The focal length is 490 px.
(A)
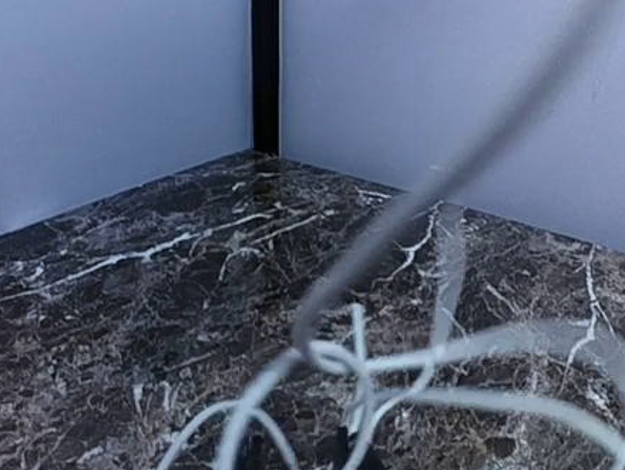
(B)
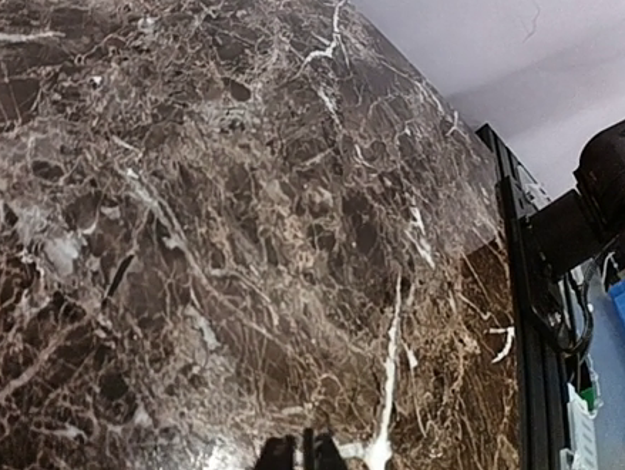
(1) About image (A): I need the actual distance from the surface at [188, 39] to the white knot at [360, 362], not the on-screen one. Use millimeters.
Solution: 478mm
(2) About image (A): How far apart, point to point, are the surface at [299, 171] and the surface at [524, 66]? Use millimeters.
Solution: 297mm
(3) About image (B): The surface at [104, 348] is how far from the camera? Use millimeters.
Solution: 124mm
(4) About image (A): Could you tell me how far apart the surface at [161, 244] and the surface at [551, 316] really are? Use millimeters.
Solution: 331mm
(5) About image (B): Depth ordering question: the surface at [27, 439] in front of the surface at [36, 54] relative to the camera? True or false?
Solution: true
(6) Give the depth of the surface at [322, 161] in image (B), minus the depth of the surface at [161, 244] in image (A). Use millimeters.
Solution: -172mm
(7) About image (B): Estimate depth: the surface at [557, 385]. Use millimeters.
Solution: 326mm
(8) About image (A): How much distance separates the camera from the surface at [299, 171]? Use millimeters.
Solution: 599mm
